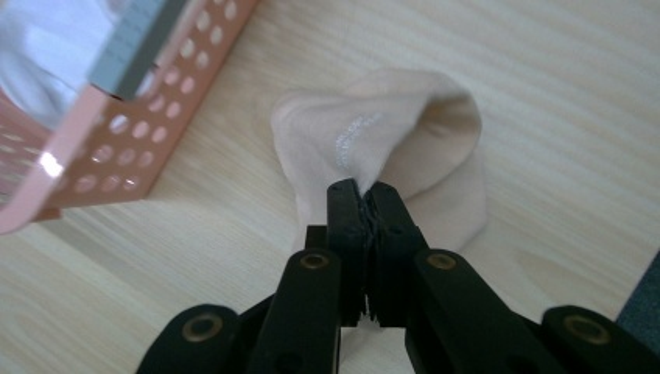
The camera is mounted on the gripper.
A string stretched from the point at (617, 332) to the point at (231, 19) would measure 19.7 cm.
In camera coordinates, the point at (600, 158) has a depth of 17.6 cm.
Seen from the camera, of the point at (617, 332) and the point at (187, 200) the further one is the point at (187, 200).
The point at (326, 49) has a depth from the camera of 19.3 cm.
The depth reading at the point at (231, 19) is 18.1 cm.
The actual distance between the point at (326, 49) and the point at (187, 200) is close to 11.9 cm.
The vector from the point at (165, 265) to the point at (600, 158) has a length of 24.8 cm.
